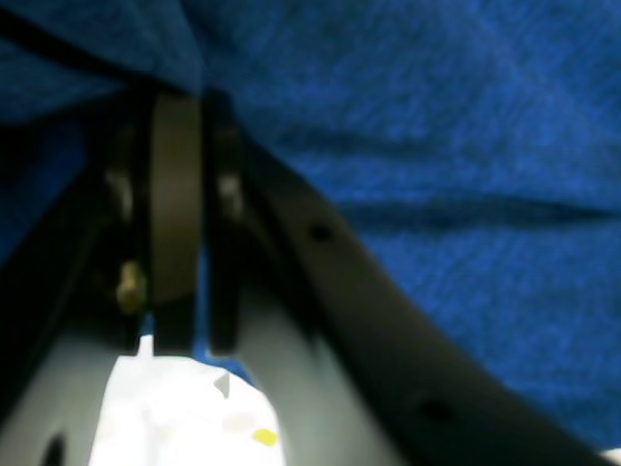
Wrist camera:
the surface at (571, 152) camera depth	15.8 cm
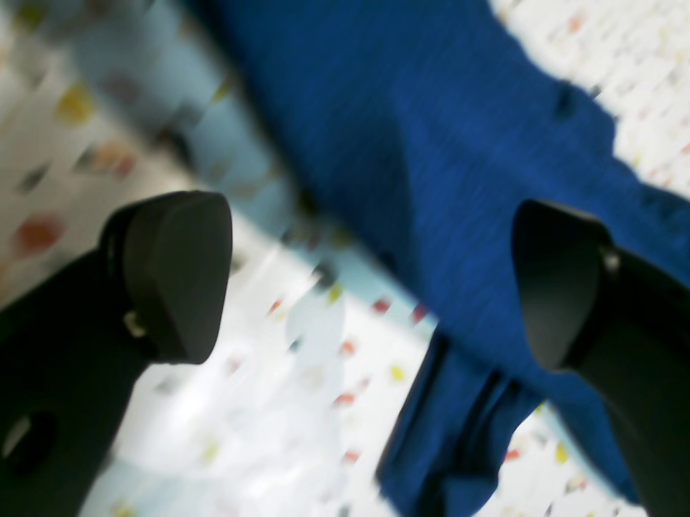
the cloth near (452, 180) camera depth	20.2 cm
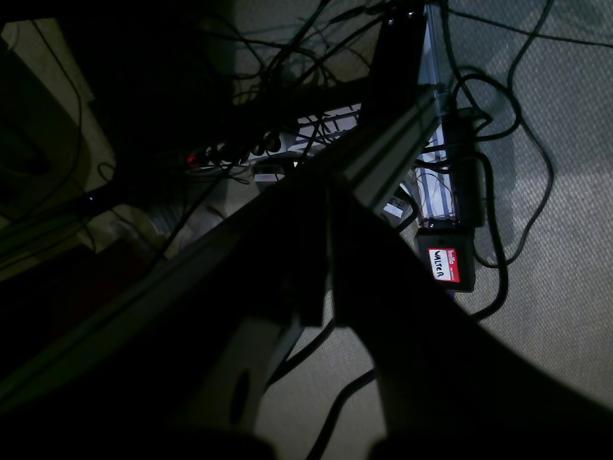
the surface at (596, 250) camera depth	53.6 cm
